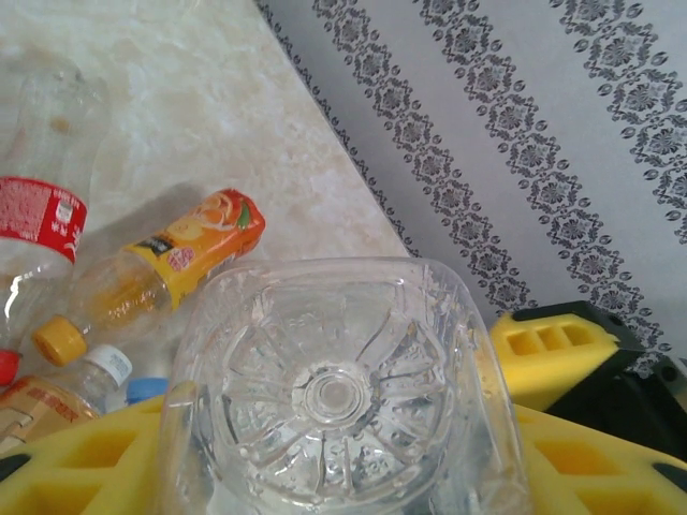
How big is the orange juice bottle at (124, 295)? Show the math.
True size: about 20.0 cm
Edges: (40, 351), (256, 208)
Apparent size = sqrt((256 - 40)^2 + (351 - 208)^2) = 259 px
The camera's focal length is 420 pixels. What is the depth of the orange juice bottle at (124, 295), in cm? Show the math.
Depth = focal length * true size / apparent size = 420 * 20.0 / 259 = 32.4 cm
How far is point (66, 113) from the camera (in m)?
0.364
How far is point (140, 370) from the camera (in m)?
0.333
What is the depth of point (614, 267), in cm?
57.8
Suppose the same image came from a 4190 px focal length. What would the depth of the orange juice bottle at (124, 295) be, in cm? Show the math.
Depth = focal length * true size / apparent size = 4190 * 20.0 / 259 = 323.6 cm
